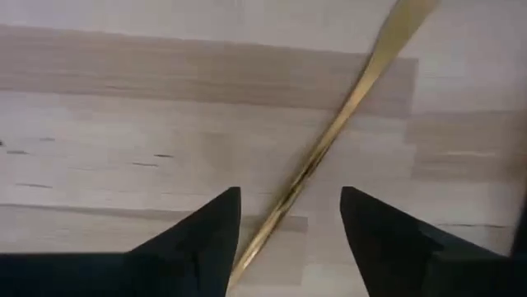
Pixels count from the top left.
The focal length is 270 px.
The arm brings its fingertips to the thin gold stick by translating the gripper 0.052 m to the right, 0.062 m up and 0.044 m forward.
